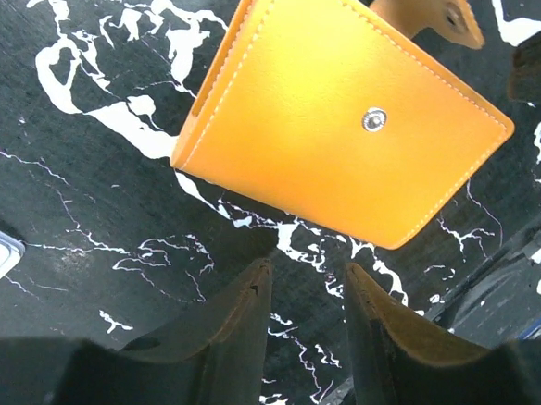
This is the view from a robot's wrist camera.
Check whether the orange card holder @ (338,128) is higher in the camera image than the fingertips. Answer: Yes.
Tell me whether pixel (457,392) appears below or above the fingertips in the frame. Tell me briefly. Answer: In the frame, pixel (457,392) is below the fingertips.
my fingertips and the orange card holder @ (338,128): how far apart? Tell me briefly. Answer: Close to 5.2 cm.
